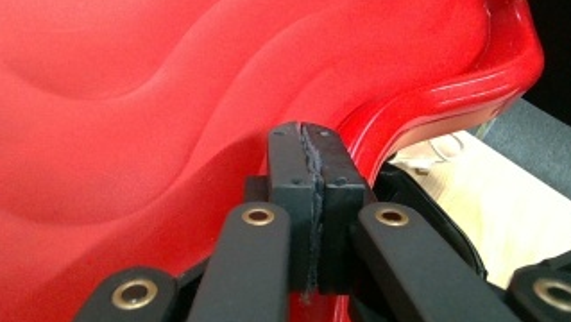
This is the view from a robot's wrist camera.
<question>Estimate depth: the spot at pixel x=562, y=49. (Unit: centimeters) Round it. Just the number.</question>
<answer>121</answer>
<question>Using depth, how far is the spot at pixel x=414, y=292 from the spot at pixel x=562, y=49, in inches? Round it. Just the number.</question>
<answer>58</answer>
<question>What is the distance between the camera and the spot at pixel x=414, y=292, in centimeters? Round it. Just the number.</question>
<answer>6</answer>
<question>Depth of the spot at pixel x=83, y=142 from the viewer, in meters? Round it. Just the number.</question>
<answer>0.09</answer>
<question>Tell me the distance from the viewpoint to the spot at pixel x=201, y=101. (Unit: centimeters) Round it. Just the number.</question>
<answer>11</answer>
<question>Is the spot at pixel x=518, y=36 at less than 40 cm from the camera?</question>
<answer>Yes.</answer>
